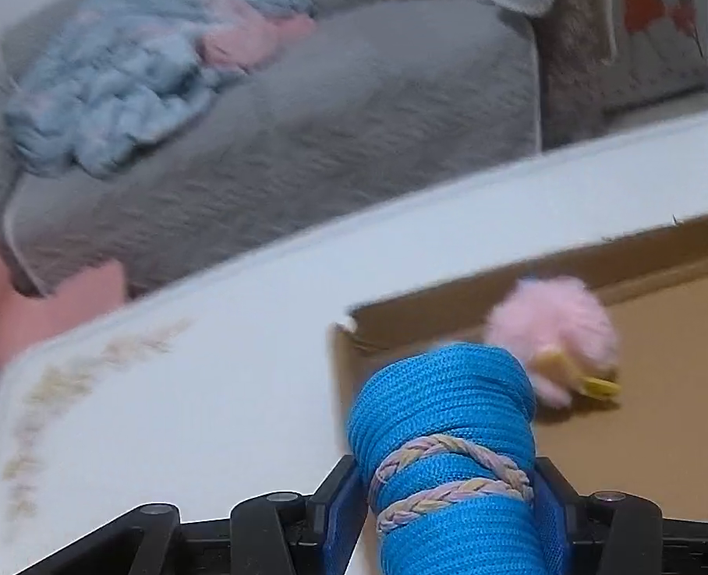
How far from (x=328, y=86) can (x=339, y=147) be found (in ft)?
0.405

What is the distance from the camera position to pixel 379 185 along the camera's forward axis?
1.179 m

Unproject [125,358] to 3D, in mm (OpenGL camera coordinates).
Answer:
(-182, -51, -436)

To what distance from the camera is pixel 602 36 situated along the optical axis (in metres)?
1.157

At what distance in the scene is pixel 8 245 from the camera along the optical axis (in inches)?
40.62

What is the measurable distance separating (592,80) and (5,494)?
133.0cm

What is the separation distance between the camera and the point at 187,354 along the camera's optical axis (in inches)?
16.42

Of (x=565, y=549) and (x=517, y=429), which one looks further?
(x=517, y=429)

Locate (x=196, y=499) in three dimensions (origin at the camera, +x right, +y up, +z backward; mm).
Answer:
(-94, -119, -314)

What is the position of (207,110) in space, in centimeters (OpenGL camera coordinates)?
(-30.1, 35.5, -111.6)

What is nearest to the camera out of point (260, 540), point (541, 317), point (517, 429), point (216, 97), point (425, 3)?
point (260, 540)

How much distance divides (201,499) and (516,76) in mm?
1067

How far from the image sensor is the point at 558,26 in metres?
1.111

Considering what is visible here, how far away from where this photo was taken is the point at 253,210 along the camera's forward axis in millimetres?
1139

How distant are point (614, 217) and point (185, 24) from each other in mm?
1136

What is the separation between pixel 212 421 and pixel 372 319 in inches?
4.87

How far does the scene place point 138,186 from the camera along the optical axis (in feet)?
3.442

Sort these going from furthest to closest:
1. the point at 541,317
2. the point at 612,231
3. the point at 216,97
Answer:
the point at 216,97
the point at 612,231
the point at 541,317

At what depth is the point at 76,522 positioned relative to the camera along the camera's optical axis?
0.324 metres

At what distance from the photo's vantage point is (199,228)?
1.123 m

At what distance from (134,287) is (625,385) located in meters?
1.045

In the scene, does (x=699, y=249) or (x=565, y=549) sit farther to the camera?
(x=699, y=249)

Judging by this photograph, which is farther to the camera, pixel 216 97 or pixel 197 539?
pixel 216 97
